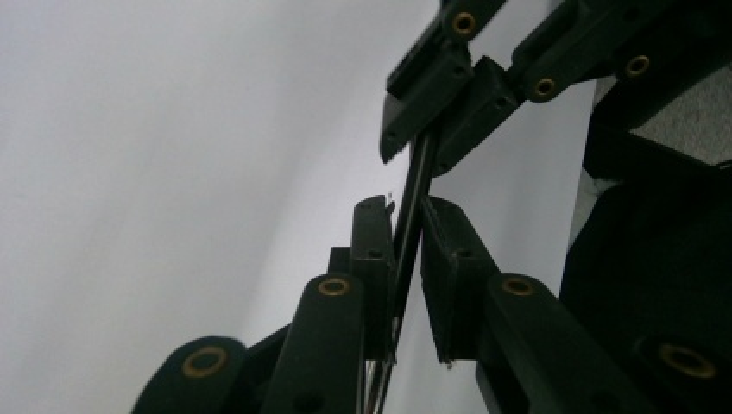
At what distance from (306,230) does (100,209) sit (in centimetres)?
10.5

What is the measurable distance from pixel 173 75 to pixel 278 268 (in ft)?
0.414

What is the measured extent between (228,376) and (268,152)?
165 mm

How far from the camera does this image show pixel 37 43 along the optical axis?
0.685 feet

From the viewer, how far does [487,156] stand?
21.7 cm

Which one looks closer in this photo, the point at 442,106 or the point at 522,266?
the point at 442,106

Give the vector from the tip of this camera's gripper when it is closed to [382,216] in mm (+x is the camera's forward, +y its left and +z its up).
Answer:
(-7, 5, 5)

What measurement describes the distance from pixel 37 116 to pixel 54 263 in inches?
3.20

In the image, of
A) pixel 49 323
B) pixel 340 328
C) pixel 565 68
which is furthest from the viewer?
pixel 49 323

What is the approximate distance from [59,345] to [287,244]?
0.114 m

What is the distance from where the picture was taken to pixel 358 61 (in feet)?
0.735

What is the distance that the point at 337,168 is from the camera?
0.679 feet

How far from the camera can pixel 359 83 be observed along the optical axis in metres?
0.221

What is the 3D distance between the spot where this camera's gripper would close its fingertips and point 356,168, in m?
0.100

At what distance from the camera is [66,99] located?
20.2 cm

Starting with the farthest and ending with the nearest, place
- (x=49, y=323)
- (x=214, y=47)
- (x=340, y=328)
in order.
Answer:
1. (x=214, y=47)
2. (x=49, y=323)
3. (x=340, y=328)

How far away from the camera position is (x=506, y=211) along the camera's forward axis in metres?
0.210

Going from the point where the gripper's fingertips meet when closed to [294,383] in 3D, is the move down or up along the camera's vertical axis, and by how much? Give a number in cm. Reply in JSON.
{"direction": "down", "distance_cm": 1.7}

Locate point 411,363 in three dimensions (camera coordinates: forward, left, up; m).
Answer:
(0.186, -0.022, -0.078)

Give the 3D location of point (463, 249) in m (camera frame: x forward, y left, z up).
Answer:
(0.080, -0.021, -0.009)

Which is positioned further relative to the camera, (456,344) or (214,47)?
(214,47)

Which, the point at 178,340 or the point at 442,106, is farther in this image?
the point at 178,340

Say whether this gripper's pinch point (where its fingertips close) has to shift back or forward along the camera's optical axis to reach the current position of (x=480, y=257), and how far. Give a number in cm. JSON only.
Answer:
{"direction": "back", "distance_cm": 3.6}

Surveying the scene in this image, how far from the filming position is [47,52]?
0.682 feet

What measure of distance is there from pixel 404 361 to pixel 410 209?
112mm

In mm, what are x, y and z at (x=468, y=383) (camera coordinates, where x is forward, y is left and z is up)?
(186, -51, -88)

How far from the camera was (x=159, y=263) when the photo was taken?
0.187m
